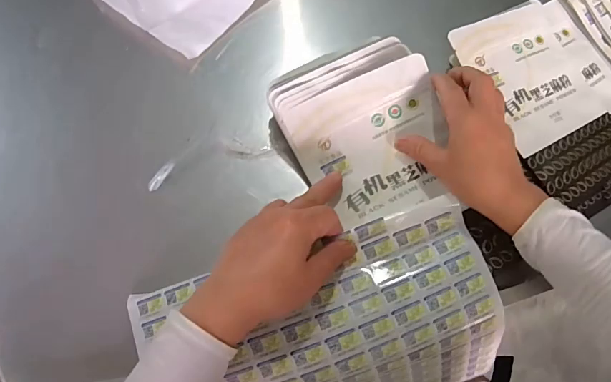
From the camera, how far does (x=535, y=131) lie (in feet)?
1.306

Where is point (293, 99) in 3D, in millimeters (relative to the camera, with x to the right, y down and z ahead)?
(-12, -80, 381)

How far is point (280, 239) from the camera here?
298 mm

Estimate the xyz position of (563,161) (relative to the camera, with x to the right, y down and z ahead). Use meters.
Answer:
(0.251, -0.030, 0.379)

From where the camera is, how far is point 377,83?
381 millimetres

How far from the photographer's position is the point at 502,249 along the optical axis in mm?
340

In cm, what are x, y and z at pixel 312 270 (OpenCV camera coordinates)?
(0.5, 5.5, 30.6)

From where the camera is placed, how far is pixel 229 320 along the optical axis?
0.271 meters

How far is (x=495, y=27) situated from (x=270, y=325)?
37.9cm

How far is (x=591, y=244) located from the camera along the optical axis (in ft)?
0.907

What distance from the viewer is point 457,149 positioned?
1.100ft

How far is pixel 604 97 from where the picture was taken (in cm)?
41.1

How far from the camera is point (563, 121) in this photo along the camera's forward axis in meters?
0.401

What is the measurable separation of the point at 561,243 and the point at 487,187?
72mm
